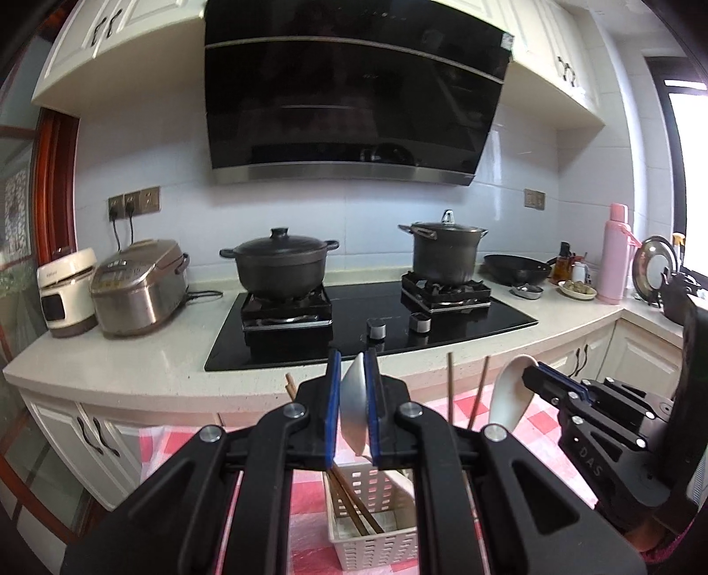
Is distance camera to the white spoon seen at [354, 407] smaller than 200 mm?
Answer: Yes.
Camera distance of the spot at pixel [407, 463], in millimetres? Roughly is fine. Number only.
Answer: 68
distance from camera to the spot at pixel [221, 362], in millimetres? Roughly is fine. Number only.
Answer: 464
Range to the spot at pixel [197, 132], in millimetres? Roughly is fine. Number only.
Answer: 725
